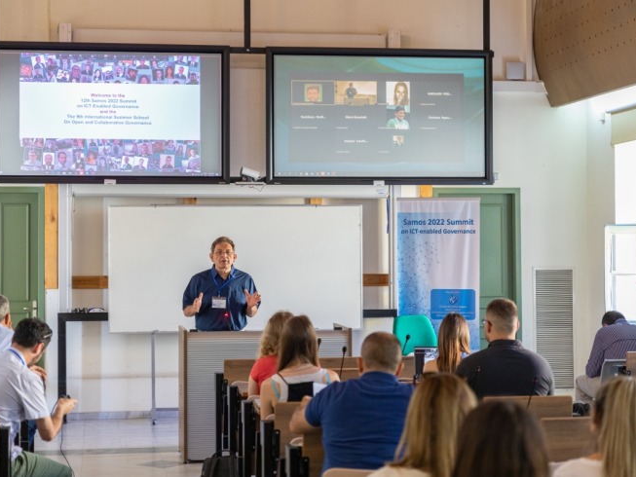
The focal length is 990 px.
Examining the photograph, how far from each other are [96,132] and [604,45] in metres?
4.64

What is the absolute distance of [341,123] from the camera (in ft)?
30.6

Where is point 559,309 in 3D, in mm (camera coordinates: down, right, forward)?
(734, 2510, 10324)

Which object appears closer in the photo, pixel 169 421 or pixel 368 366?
pixel 368 366

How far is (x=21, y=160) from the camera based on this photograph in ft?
29.0

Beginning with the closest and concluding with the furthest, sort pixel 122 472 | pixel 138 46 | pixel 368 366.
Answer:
pixel 368 366, pixel 122 472, pixel 138 46

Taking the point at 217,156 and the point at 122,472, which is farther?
the point at 217,156

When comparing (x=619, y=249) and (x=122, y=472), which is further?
(x=619, y=249)

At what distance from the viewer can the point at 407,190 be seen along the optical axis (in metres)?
9.93

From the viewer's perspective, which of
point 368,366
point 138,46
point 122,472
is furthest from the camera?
point 138,46

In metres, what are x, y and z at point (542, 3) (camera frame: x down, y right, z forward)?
(-2.36, 2.26, 9.99)

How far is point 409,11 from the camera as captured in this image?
1002cm

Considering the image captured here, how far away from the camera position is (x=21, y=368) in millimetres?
4463

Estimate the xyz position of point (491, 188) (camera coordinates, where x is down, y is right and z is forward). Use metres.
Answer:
(-0.52, 1.79, 10.24)

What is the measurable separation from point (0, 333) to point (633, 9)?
568 cm

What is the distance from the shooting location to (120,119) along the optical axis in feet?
29.6

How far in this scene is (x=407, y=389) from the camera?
11.6ft

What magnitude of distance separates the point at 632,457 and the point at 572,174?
26.7 feet

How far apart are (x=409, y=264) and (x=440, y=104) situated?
155 cm

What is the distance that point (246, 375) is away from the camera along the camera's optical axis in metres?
6.23

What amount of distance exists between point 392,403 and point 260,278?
613 cm

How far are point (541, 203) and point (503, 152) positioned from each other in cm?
68

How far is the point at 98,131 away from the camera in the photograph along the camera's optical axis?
29.5 feet
